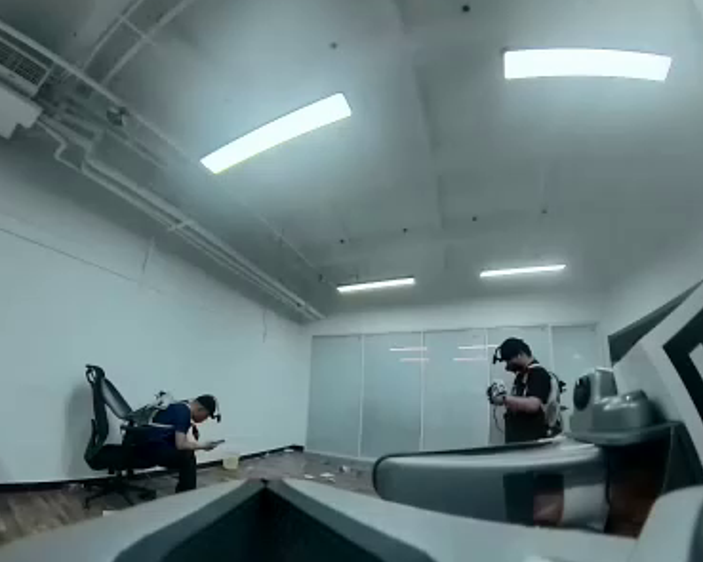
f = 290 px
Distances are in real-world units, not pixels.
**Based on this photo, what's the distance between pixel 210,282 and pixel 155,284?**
My estimate is 3.0 ft.

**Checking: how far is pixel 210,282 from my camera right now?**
Pixel 210,282 sits about 11.8 ft away.

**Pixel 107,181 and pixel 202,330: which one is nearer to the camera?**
The nearer one is pixel 107,181.

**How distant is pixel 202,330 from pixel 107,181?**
Roughly 6.9 ft in a straight line.

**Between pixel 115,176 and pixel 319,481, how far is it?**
The distance is about 13.3 ft.

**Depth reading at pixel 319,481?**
10.1 ft, roughly.

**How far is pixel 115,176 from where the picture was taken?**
Somewhere near 6.2 ft.

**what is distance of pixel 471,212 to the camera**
Looks like 14.8 ft.

